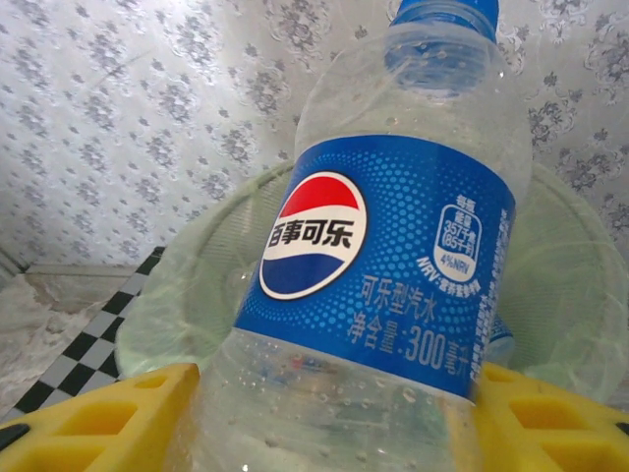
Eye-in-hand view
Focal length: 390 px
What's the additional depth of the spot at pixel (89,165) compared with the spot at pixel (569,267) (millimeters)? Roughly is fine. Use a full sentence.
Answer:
The spot at pixel (89,165) is farther from the camera than the spot at pixel (569,267) by 340 mm.
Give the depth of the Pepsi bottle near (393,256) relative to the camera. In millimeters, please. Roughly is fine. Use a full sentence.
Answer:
The range from the camera to the Pepsi bottle near (393,256) is 66 mm.
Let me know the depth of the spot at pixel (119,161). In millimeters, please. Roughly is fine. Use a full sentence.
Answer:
By my estimate, the spot at pixel (119,161) is 549 mm from the camera.
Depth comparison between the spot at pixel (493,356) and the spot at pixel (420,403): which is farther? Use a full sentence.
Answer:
Between the spot at pixel (493,356) and the spot at pixel (420,403), the one lying at greater depth is the spot at pixel (493,356).
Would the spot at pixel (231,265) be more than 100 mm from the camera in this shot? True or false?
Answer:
True
